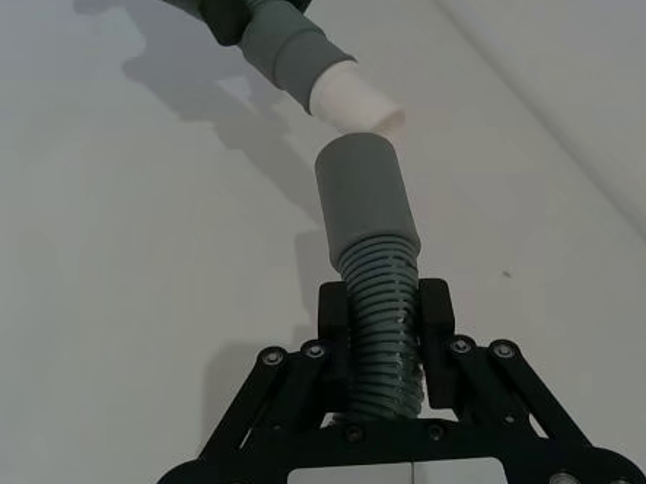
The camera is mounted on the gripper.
the surface at [212, 340] camera depth ... 29.6 cm.
range delta the surface at [80, 465] minus the surface at [391, 446] ... 14.2 cm.
the surface at [229, 475] vs the surface at [356, 414] farther ... The surface at [356, 414].
the surface at [486, 32] depth value ... 52.3 cm.
the surface at [31, 73] depth ... 36.8 cm.
